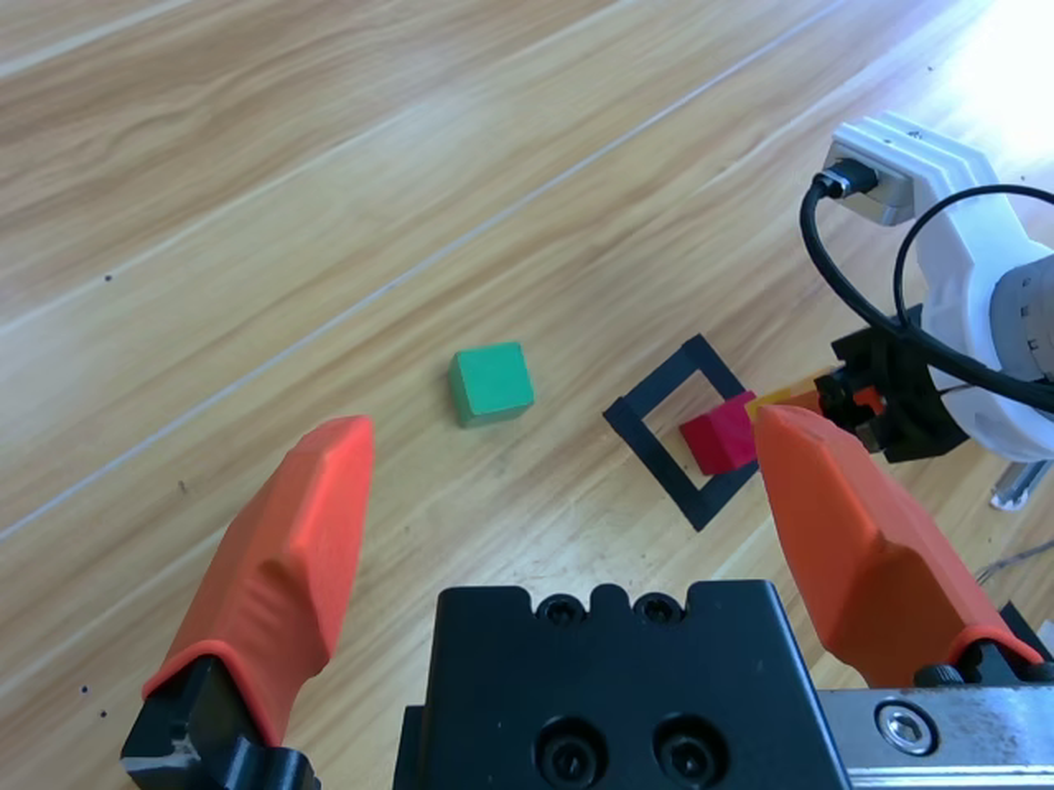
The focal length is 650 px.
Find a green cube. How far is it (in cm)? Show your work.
Pixel: (491, 387)
Edges: (485, 348), (497, 421)
Size in the image = sqrt((497 - 485)^2 + (421 - 348)^2) = 74 px
True size: about 4.4 cm
Depth = focal length * true size / size in the image = 650 * 4.4 / 74 = 38.6 cm
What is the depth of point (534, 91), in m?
0.495
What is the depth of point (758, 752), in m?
0.062
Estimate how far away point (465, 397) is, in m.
0.385
